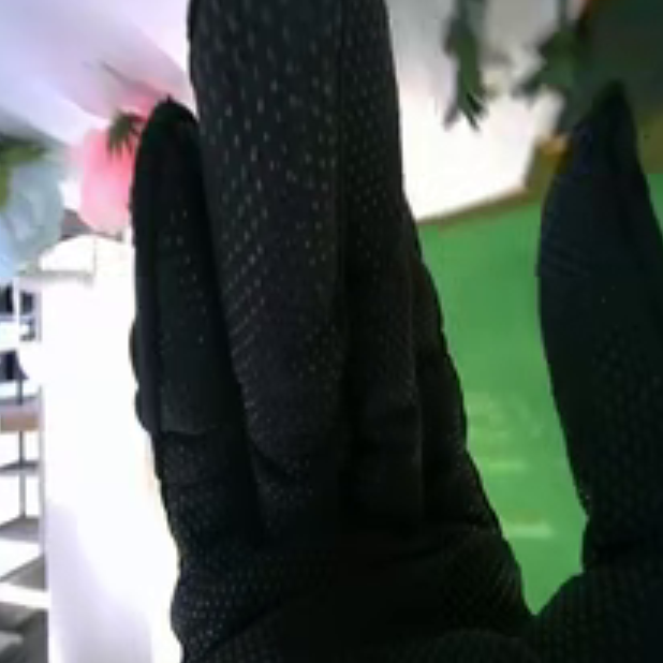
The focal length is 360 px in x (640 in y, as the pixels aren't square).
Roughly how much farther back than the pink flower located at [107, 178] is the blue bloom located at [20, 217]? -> 3.0 cm
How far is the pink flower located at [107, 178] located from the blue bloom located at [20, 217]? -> 6.8 cm
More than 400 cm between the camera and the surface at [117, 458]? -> no
